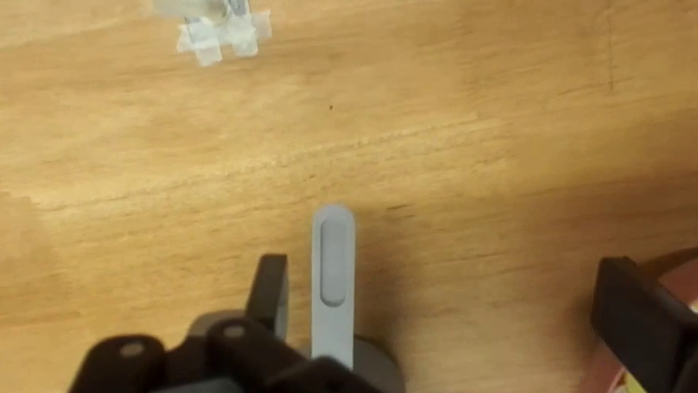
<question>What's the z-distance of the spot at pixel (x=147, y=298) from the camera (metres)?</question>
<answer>Maybe 0.328m.</answer>
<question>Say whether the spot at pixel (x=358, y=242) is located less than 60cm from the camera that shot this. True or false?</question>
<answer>True.</answer>
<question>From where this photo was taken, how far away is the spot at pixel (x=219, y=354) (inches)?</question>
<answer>Roughly 4.2in.</answer>
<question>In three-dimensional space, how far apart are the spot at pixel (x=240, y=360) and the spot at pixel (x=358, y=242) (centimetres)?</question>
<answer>I get 20.5cm.</answer>
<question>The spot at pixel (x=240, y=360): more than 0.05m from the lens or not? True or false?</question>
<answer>True.</answer>
